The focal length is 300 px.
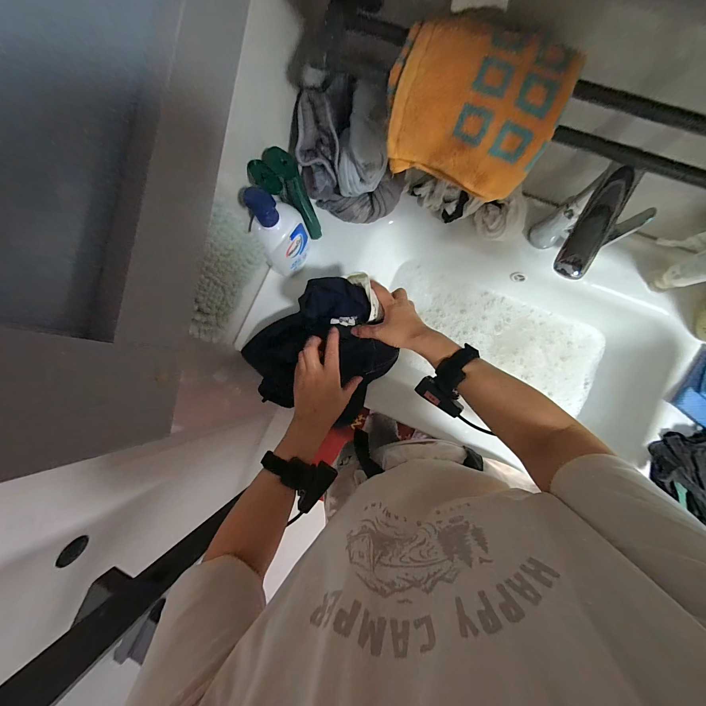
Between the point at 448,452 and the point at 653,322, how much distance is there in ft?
1.432

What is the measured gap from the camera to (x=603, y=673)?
0.149m

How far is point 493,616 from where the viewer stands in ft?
0.602

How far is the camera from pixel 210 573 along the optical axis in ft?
0.968

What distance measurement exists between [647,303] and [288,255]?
2.051 ft

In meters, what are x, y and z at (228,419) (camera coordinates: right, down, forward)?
(-0.291, 0.156, 0.699)

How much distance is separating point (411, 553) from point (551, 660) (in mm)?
96

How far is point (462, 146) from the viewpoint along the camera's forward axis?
1.096 ft

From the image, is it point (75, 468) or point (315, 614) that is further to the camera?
point (75, 468)

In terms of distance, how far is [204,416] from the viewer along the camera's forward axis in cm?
63.8

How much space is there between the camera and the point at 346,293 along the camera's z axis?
49.6cm

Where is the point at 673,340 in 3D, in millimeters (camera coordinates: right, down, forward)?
(544, -22, 508)

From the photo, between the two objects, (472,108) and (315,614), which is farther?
(472,108)

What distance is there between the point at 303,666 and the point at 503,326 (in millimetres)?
611

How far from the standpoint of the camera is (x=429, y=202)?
1.797 ft

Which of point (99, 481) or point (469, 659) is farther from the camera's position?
point (99, 481)

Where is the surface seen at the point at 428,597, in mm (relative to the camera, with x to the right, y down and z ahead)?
(51, 165, 202)

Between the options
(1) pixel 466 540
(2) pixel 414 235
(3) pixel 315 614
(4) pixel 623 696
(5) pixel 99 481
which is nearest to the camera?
(4) pixel 623 696

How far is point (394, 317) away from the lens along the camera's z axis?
1.492 feet

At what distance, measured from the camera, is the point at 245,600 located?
0.863 feet

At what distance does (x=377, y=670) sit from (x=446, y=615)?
0.051m

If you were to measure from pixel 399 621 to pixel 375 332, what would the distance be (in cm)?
34.2

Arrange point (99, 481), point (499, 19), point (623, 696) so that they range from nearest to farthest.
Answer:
1. point (623, 696)
2. point (499, 19)
3. point (99, 481)
